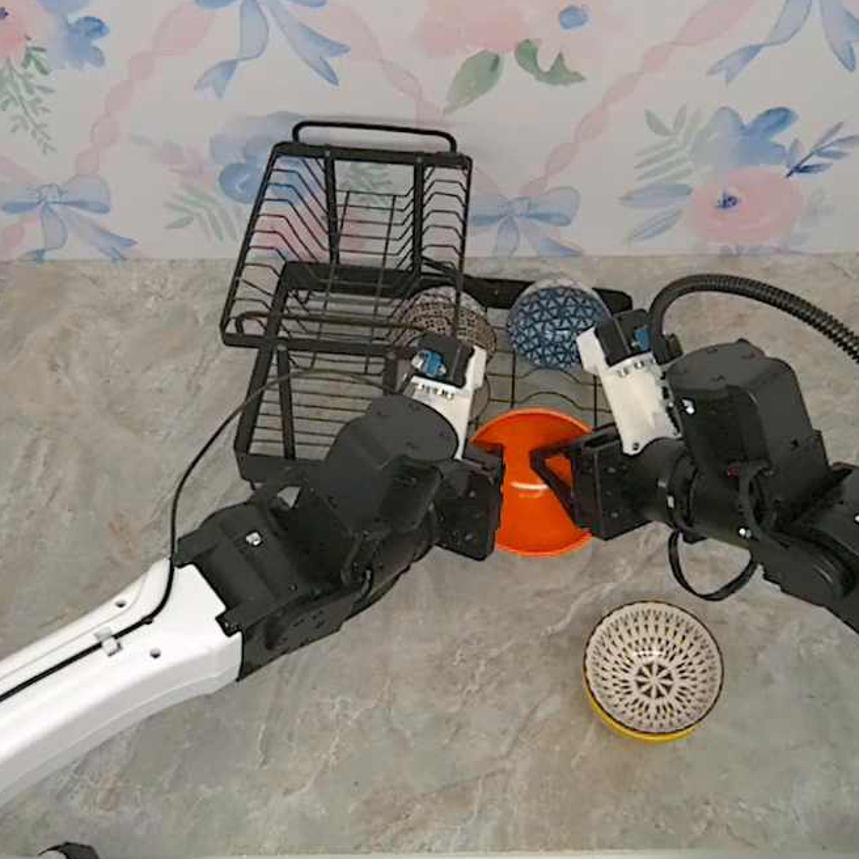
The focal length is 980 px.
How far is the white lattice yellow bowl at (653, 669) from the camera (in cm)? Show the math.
Physical size: about 12.4 cm
Opposite edges: (579, 669), (727, 669)
Apparent size = 727 - 579 = 148 px
Distance = focal length * physical size / apparent size = 980 * 12.4 / 148 = 82.1 cm
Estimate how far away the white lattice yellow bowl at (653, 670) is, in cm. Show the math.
Physical size: about 11.8 cm
Opposite edges: (653, 599), (653, 740)
Apparent size = 740 - 599 = 141 px
Distance = focal length * physical size / apparent size = 980 * 11.8 / 141 = 82.0 cm
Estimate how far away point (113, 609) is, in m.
0.50
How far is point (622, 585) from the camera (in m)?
0.96
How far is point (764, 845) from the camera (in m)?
0.81
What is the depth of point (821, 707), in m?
0.89
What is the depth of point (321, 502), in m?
0.55
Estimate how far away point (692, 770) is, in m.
0.85
